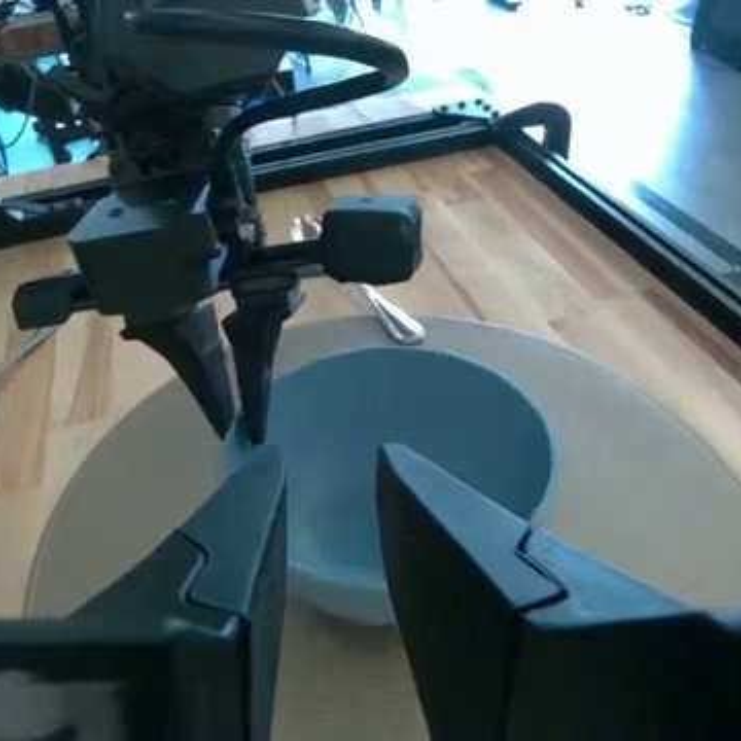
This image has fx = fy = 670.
By how much, and which way, is the metal spoon at 404,330 off to the side of the gripper? No need to be exact.

The left/right gap between the gripper fingers and the metal spoon at 404,330 measures 76 millimeters right.

Are the gripper and the bowl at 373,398 aligned to within 42 millimeters?

No

How much approach distance remains between the fingertips and the metal spoon at 404,330? No need to be exact.

The forward distance from the fingertips along the gripper's axis to the metal spoon at 404,330 is 359 millimeters.

Going 100 millimeters along the direction the fingers point: short of the bowl still?

Yes

